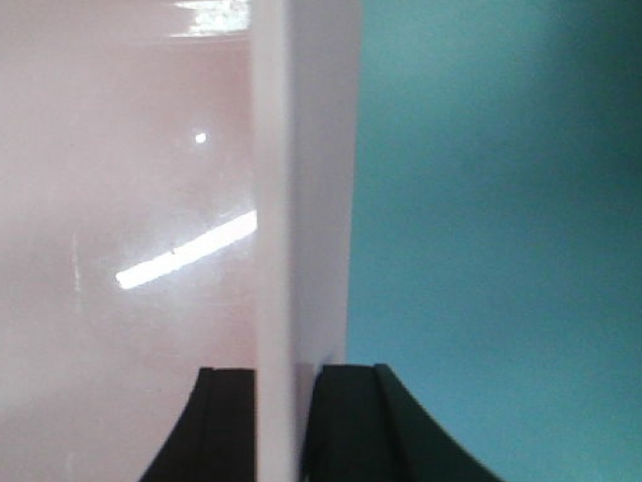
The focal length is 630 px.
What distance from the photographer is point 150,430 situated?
20.2cm

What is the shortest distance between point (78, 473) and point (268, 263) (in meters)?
0.145

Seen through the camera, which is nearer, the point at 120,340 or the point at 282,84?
the point at 282,84

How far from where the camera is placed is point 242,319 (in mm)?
210

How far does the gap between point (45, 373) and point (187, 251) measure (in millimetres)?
61

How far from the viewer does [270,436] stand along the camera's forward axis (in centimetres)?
8.1

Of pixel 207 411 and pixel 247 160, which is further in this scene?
pixel 247 160

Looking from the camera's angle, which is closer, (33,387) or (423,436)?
(423,436)

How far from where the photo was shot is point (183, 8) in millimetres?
214

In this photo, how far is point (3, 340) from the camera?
0.204 metres

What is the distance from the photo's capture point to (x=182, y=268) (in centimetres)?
20.4

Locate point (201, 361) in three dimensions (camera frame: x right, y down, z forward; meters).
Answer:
(-0.040, 0.040, 0.205)

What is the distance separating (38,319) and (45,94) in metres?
0.075

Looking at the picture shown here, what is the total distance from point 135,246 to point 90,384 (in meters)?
0.047

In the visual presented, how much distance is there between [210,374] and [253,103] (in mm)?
46

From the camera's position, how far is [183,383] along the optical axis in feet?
0.667

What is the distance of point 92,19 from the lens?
21.4 cm

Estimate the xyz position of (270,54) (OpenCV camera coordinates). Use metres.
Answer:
(-0.007, -0.027, 0.091)

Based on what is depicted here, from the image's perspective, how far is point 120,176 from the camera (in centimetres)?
20.2

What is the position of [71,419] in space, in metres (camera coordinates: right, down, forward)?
(-0.081, 0.058, 0.199)

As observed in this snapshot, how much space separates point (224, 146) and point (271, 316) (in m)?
0.128
